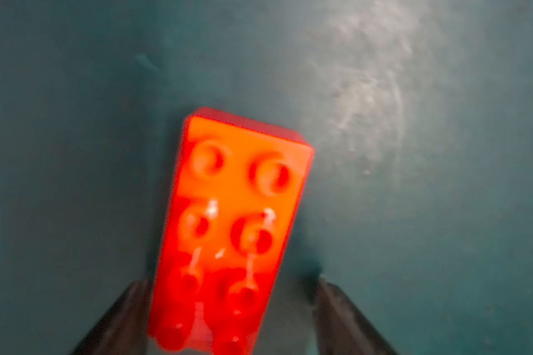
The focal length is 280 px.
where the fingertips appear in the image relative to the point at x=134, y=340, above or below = above
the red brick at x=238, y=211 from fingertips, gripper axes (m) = right by 0.001, up by 0.041, back by 0.005
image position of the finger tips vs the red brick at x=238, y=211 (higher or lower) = lower
